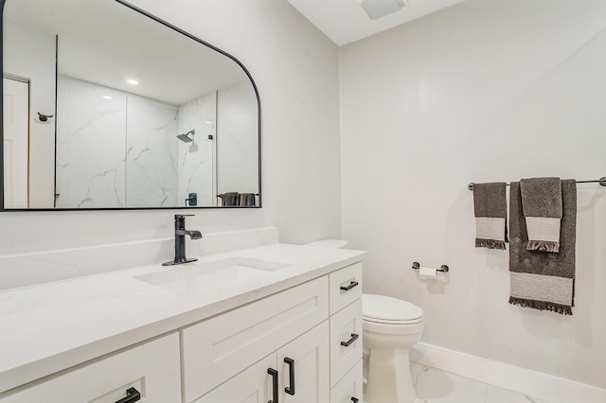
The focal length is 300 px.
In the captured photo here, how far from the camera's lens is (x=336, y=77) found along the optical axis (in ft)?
7.77

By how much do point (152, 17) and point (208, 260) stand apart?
97cm

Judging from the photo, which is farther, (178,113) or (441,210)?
(441,210)

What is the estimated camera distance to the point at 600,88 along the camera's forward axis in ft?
5.01

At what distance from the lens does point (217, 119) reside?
4.61ft

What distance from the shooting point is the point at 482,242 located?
1741 mm

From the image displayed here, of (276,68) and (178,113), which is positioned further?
(276,68)

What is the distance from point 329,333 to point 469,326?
1.26 metres

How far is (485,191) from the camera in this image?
5.73ft

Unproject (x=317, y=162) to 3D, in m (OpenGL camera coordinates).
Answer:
(0.10, 0.28, -2.10)

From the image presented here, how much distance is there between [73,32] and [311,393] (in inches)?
56.1

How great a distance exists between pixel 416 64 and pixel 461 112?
46 cm

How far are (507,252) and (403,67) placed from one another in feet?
4.53

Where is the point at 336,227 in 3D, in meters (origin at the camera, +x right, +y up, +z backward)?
(0.26, -0.20, -2.33)

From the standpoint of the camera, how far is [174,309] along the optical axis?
0.63 meters

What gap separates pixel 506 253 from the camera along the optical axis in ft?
5.75

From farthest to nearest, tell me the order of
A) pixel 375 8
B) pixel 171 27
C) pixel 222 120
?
pixel 375 8, pixel 222 120, pixel 171 27

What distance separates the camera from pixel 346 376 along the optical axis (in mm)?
1219

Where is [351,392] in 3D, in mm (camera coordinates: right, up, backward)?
(208, -816, -1273)

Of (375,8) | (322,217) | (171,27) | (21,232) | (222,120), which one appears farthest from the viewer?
(322,217)

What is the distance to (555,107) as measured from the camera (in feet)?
5.34

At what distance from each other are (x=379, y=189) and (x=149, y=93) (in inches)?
63.2
